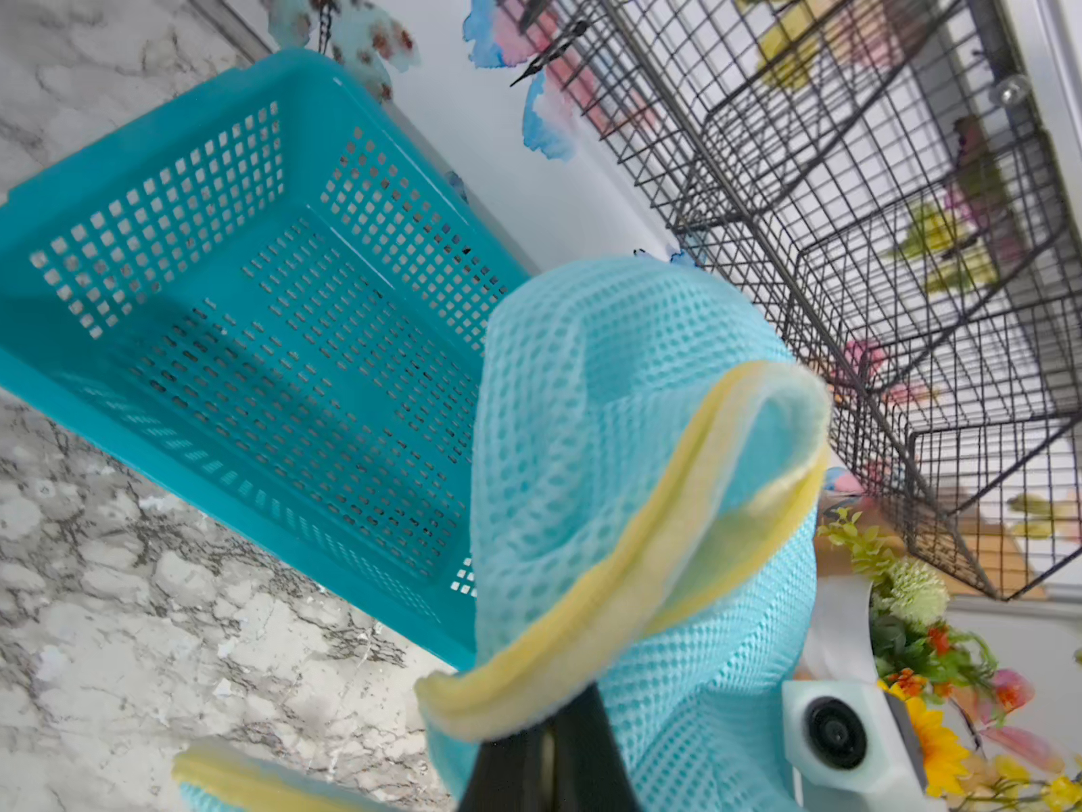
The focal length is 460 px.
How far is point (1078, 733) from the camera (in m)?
0.485
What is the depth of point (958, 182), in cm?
28.3
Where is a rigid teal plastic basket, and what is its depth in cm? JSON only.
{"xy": [232, 291], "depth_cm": 34.1}
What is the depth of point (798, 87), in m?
0.285
